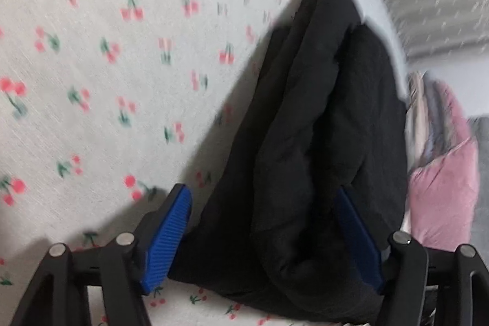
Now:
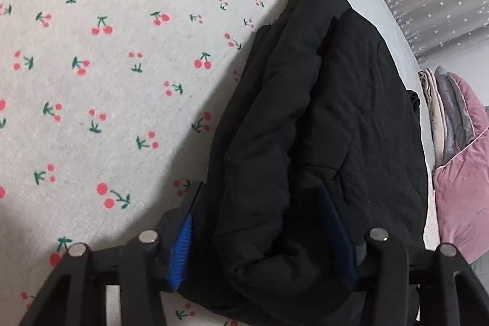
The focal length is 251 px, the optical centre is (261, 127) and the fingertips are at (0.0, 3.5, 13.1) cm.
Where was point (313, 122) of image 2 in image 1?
[334, 128]
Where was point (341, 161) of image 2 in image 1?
[358, 167]
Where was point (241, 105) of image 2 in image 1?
[267, 105]
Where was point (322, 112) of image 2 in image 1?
[342, 119]
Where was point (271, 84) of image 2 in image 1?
[299, 86]
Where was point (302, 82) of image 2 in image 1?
[323, 86]
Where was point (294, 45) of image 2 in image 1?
[316, 48]
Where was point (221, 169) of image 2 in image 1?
[250, 166]
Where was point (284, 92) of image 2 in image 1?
[309, 95]
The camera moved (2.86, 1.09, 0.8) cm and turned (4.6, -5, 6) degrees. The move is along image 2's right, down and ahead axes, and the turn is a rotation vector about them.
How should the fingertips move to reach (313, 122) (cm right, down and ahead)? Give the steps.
Same point in image 1: (334, 128)
Lens distortion: small
With the camera's turn undone = (334, 128) rotated by (-4.6, 5, -6) degrees = (359, 139)
Parallax in x = 359 - 313 = 46 px
Pixels from centre = 359 - 261 = 98 px
Depth = (focal length × move right - pixels from centre × move ahead) / parallax = (251 × 2.86 - 98 × 0.8) / 46 = (717.86 - 78.4) / 46 = 639.46 / 46 = 13.9 cm
Right of the camera = (x - centre x) × depth / focal length = (313 - 261) × 13.9 / 251 = 2.9 cm
Down from the camera = (y - centre y) × depth / focal length = (122 - 127) × 13.9 / 251 = -0.3 cm
Offset = (right, down, depth) - fingertips = (2.9, -0.3, 13.9) - (0.0, 3.5, 13.1) = (2.9, -3.8, 0.8) cm
Would closing now pinch that exact spot? no
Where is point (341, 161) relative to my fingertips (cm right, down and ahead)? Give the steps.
Same point in image 1: (358, 167)
Lens distortion: too large to triangulate
Estimated depth ≈ 13.3 cm
Right of the camera ≈ 4.4 cm
Down from the camera ≈ 1.9 cm
Offset = (right, down, depth) - fingertips = (4.4, 1.9, 13.3) - (0.0, 3.5, 13.1) = (4.4, -1.6, 0.2) cm
Would closing now pinch that exact spot? maybe
